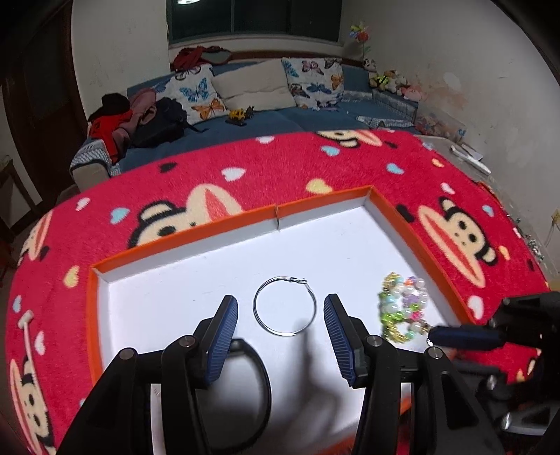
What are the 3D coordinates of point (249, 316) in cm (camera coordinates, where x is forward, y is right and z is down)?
(15.9, -2.5, 5.7)

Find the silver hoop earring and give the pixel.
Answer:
[285,306]

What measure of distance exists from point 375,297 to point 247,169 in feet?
0.73

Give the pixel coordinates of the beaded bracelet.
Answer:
(404, 306)

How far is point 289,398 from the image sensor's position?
4.85 inches

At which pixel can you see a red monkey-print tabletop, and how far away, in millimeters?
[280, 168], 283 millimeters

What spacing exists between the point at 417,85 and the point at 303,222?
7.352 ft

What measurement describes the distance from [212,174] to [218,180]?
0.056 ft

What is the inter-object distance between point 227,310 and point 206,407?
8.5cm

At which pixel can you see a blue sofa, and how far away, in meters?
(266, 123), 1.175 meters

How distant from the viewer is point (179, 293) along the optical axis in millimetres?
166

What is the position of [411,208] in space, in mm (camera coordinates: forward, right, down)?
(256, 180, -49)

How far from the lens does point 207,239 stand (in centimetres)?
18.3

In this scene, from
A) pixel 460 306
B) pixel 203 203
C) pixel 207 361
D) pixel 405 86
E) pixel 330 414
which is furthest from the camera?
pixel 405 86

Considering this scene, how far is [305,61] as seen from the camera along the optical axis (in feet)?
4.22

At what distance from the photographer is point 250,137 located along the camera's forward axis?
103.0cm

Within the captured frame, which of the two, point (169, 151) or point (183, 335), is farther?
point (169, 151)

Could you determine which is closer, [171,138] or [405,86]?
[171,138]

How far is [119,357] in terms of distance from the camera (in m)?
0.06

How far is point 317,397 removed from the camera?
0.12 meters

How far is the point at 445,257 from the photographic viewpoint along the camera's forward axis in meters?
0.21
